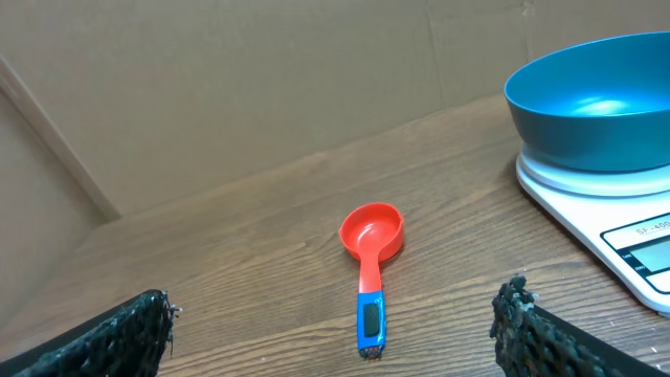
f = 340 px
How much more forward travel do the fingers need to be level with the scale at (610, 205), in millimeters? About 165 millimeters, forward only.
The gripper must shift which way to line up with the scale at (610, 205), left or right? right
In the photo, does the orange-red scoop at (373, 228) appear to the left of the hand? No
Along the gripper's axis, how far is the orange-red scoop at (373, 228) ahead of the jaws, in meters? Looks like 0.230 meters.
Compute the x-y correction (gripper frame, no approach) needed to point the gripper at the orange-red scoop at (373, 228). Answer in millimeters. You'd move 39 millimeters to the right and 121 millimeters down.
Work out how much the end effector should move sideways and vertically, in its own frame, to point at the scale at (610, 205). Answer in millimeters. The in-plane displacement from the gripper axis to the scale at (610, 205) amounts to 219 millimeters to the right and 58 millimeters down.
